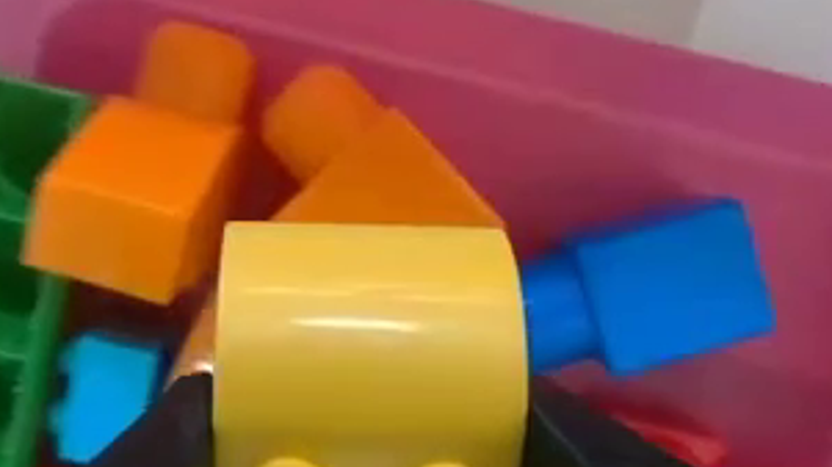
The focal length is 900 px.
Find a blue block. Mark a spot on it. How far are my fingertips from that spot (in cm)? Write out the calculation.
Where the fingertips would meet: pixel (370, 428), depth ≈ 10.9 cm
Blue block: pixel (642, 294), depth ≈ 20.5 cm
Ahead = object depth − fingertip depth = 20.5 − 10.9 = 9.6 cm
Right of the fingertips ≈ 7.2 cm
Down from the fingertips ≈ -1.4 cm
Distance = √(ahead² + right² + down²) = √(9.6² + 7.2² + (-1.4)²) = 12.1 cm
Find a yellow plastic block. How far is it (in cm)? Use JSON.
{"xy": [374, 385], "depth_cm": 8.7}
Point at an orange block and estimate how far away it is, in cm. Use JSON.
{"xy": [139, 178], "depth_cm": 18.6}
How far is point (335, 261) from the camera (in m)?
0.092
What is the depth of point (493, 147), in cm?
23.6
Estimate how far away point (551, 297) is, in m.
0.211
